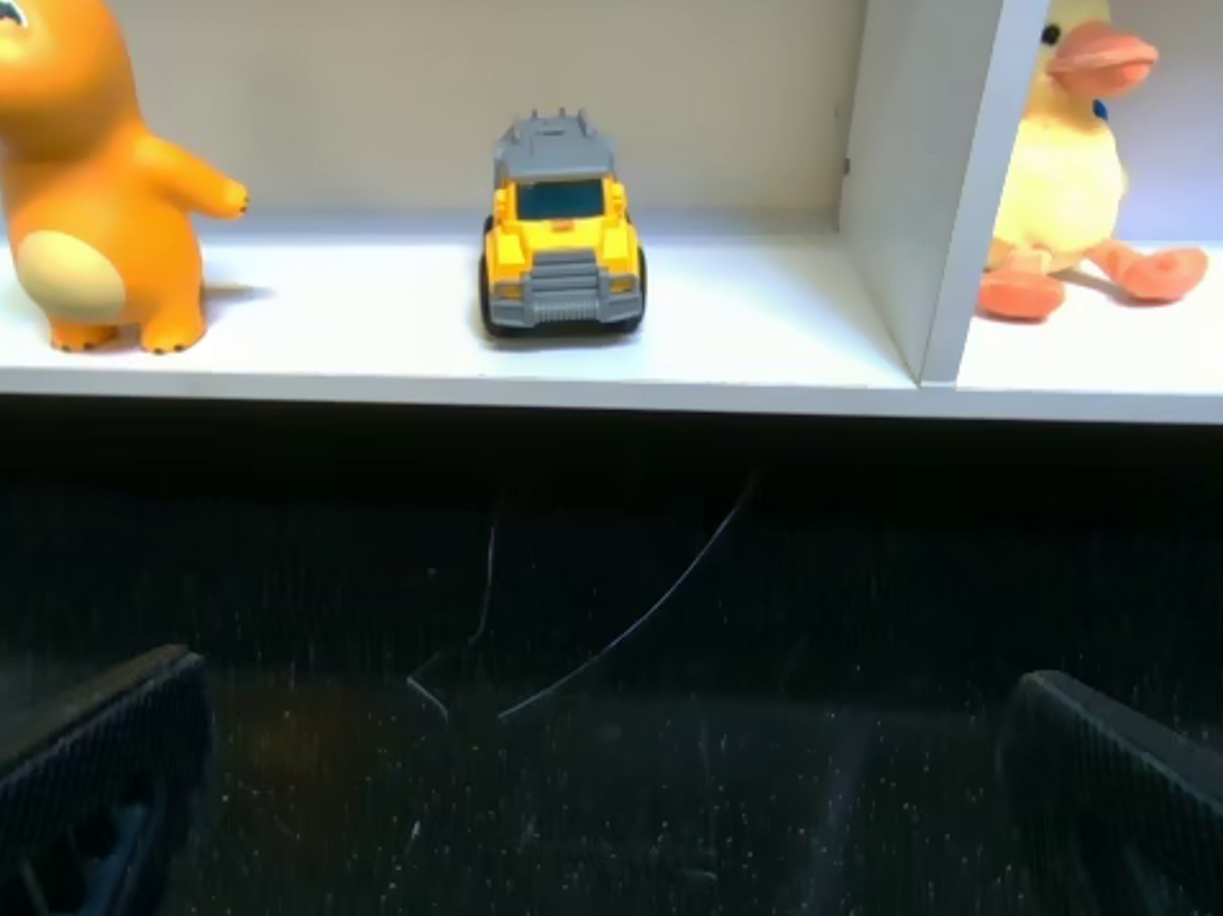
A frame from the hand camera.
**Moving the center of a region of interest from the yellow plush duck over to the yellow truck, is the horizontal move to the right or left?**
Left

**Does nudging the yellow plush duck on its right side, as the camera sees it, move it farther or closer, relative to the yellow truck?**
Closer

